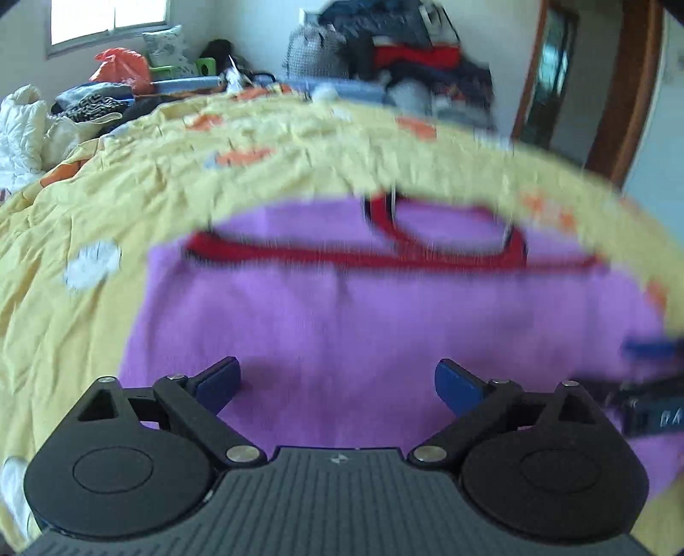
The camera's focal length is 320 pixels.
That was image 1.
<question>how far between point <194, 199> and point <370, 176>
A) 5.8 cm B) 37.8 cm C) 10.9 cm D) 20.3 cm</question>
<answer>D</answer>
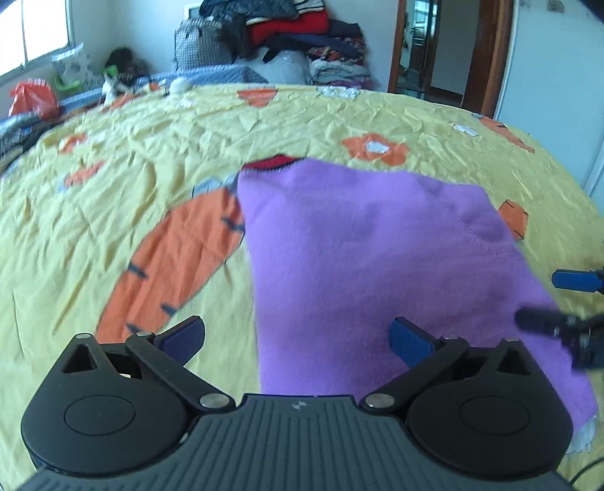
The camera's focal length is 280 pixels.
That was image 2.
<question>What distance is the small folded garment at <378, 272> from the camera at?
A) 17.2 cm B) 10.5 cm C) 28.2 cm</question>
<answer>A</answer>
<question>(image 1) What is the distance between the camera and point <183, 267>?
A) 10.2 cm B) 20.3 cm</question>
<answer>B</answer>
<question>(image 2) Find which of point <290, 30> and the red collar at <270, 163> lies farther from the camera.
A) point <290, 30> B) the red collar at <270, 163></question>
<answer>A</answer>
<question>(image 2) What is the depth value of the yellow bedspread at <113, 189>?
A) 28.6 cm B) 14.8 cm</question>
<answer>A</answer>
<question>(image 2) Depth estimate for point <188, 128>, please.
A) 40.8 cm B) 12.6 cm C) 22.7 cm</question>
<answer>A</answer>
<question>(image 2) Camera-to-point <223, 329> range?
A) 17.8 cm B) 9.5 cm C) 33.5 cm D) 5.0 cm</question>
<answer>A</answer>
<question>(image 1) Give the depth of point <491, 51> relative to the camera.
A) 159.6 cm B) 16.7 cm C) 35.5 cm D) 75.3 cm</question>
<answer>A</answer>
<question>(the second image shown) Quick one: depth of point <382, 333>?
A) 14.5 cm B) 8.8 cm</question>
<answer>A</answer>
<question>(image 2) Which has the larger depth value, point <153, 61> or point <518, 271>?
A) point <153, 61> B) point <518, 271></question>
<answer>A</answer>
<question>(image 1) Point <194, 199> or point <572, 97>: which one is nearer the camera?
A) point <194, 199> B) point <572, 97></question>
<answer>A</answer>
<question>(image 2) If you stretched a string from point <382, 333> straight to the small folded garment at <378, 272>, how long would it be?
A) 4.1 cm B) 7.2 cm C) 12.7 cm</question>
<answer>A</answer>
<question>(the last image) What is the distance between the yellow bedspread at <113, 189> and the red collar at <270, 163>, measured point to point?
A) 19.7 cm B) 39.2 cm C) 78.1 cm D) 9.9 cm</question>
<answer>A</answer>
